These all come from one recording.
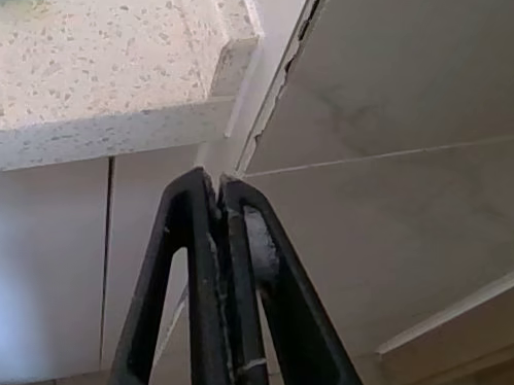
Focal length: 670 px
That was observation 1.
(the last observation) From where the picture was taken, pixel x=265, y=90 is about 0.295 m away.
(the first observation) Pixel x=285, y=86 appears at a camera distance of 0.283 m.
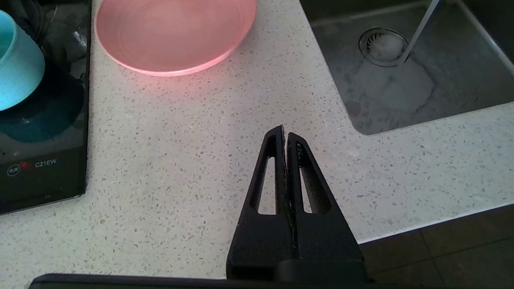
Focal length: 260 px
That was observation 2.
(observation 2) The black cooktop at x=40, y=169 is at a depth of 0.274 m.
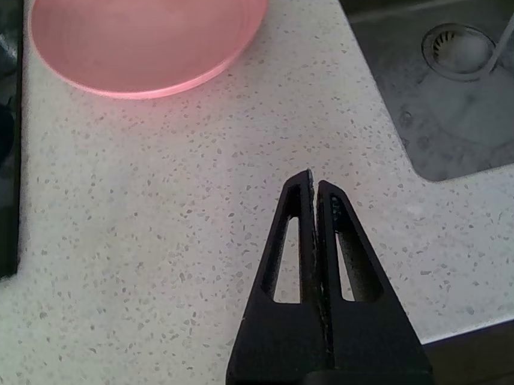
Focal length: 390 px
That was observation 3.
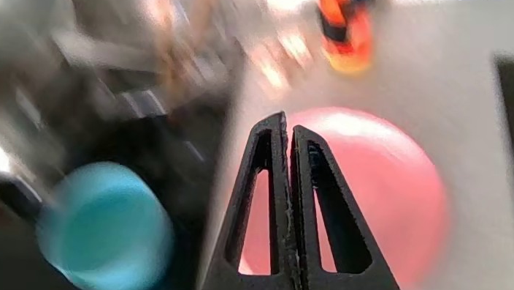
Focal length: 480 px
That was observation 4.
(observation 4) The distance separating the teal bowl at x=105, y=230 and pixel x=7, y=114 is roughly 0.165 m.
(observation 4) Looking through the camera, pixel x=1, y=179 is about 0.553 m away.
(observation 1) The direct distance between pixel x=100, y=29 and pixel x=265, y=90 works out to 0.087 m.
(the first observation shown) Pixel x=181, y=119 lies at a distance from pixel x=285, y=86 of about 0.059 m.
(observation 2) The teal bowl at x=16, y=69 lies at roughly 0.286 m from the camera.
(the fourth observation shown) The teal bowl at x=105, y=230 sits 0.479 m from the camera.
